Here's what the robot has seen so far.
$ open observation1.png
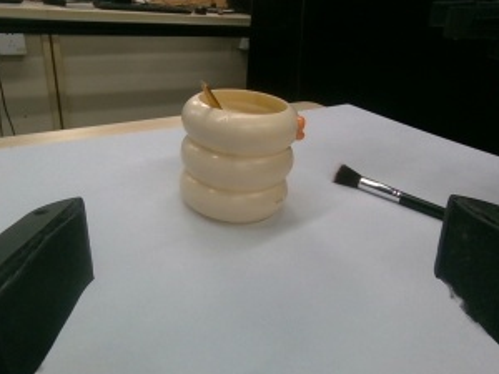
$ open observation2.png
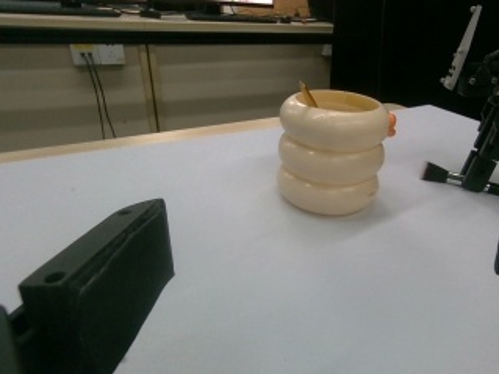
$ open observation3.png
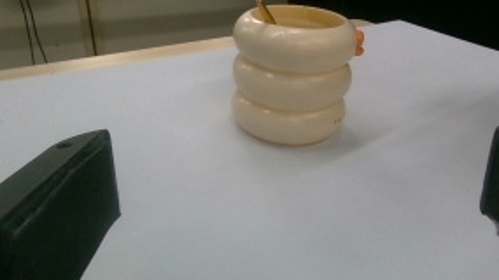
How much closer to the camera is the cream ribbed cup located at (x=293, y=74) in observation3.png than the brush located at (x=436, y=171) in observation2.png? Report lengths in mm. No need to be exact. 110 mm
